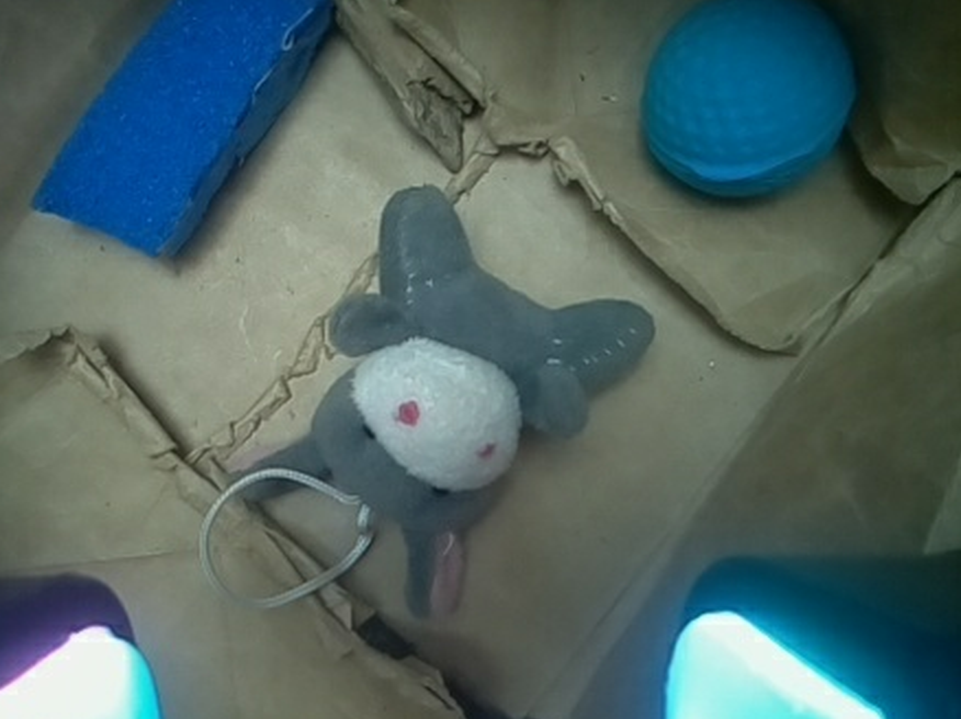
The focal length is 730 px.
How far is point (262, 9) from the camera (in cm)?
14.8
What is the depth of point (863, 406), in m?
0.125
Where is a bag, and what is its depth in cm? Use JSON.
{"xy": [661, 472], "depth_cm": 16.3}
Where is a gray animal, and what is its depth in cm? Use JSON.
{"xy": [453, 393], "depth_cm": 12.5}
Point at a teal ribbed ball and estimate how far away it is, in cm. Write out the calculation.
Position in the image: (744, 93)
Edges: (643, 94), (856, 94)
Apparent size = 856 − 643 = 213 px
Real size ≈ 3.9 cm
Depth = focal length × real size / apparent size = 730 × 3.9 / 213 = 13.4 cm
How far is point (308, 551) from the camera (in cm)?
16.2
